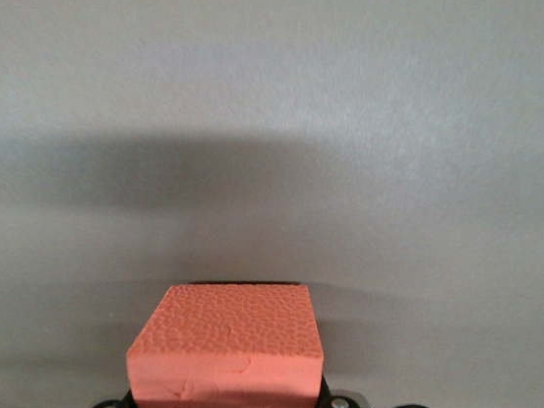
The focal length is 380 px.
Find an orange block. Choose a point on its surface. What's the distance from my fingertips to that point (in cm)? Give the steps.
Where the fingertips would meet: pixel (235, 372), depth ≈ 16.4 cm
Orange block: pixel (225, 359), depth ≈ 11.3 cm
Ahead = object depth - fingertip depth = 11.3 - 16.4 = -5.1 cm
Right of the fingertips ≈ 0.1 cm
Down from the fingertips ≈ -2.2 cm
Straight-line distance = √(ahead² + right² + down²) = √((-5.1)² + 0.1² + (-2.2)²) = 5.6 cm
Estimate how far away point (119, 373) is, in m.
0.184
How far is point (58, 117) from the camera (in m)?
0.157
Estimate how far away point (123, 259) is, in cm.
17.0
